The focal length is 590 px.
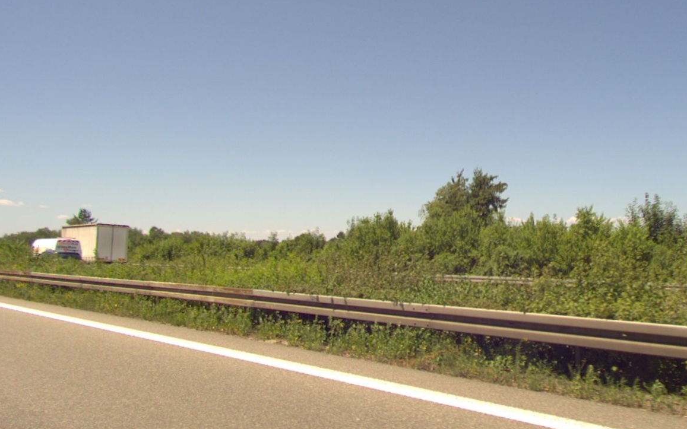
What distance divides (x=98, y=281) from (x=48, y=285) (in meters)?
3.77

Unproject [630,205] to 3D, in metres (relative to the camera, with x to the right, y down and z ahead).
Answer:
(17.38, -0.57, 34.06)

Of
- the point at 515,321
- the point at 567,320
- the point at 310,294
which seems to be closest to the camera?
the point at 567,320

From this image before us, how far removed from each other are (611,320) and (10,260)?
2479 cm

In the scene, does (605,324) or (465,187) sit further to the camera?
(465,187)

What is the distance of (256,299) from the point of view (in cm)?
1034

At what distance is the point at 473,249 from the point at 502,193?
21.8 meters

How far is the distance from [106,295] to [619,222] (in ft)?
85.1

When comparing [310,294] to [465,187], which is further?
[465,187]

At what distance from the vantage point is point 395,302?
25.6 ft

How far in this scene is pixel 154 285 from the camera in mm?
13070

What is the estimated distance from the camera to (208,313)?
1125 cm

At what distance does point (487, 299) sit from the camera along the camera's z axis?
22.4 feet

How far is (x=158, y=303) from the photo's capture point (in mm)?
13535

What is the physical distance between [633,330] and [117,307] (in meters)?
11.5

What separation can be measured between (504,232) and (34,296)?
26085 millimetres

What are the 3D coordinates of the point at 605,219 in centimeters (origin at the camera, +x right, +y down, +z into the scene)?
(1534, 24, 3320)

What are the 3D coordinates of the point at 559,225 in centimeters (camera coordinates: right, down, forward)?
(1302, 62, 3451)

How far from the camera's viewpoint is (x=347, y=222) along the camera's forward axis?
163ft

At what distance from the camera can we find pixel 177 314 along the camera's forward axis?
39.7 ft

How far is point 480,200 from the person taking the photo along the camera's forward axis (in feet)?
189

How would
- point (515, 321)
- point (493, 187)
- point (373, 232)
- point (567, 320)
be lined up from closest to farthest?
point (567, 320) → point (515, 321) → point (373, 232) → point (493, 187)

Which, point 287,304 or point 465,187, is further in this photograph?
point 465,187
